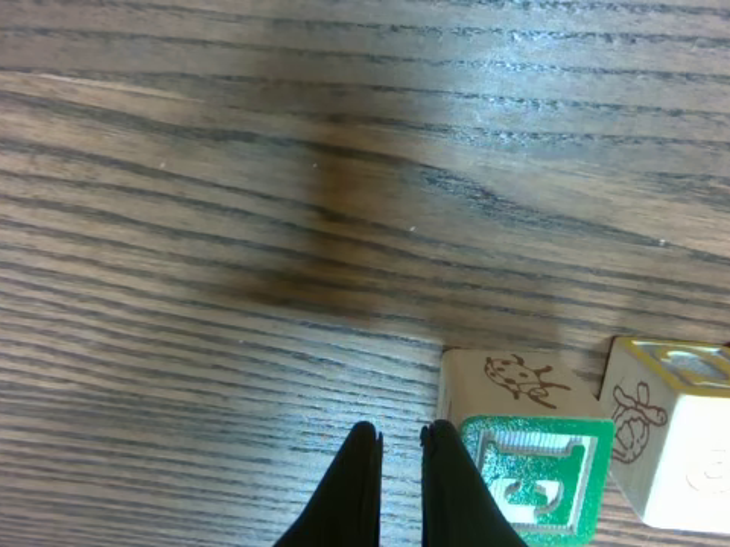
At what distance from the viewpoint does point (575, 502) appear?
9.4cm

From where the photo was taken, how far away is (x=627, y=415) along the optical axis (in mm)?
106

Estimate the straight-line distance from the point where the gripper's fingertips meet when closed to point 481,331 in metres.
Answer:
0.038

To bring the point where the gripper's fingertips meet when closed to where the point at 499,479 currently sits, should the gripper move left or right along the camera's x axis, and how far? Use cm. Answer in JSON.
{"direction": "right", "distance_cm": 2.1}

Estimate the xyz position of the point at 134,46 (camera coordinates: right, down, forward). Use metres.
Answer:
(-0.047, -0.047, 0.104)

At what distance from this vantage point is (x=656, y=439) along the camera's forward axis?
95mm

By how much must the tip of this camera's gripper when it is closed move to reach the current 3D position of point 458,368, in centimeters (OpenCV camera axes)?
(1.6, -1.3, 1.4)

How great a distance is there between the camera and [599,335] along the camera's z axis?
11.6 cm

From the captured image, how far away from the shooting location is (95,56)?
0.346 feet

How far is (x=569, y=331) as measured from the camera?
11.6 cm

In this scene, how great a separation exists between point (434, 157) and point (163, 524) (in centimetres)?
11.9

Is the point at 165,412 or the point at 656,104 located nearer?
the point at 656,104

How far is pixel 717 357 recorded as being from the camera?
10.8cm

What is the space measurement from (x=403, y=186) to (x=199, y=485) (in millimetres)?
93

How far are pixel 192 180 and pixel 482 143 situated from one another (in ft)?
0.210

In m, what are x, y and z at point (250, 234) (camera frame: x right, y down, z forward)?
(-0.026, -0.009, 0.114)

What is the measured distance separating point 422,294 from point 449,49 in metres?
0.053

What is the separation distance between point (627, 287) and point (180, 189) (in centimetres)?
10.5

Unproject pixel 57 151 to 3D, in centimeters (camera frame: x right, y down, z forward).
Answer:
(-6.6, -2.7, 11.1)

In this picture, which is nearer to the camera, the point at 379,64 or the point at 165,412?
the point at 379,64

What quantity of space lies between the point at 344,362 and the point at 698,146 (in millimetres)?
95

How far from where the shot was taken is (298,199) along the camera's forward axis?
111mm

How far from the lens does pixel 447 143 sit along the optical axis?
0.350 feet

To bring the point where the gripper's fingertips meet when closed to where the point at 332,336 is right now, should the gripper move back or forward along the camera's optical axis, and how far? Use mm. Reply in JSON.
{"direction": "forward", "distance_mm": 24}
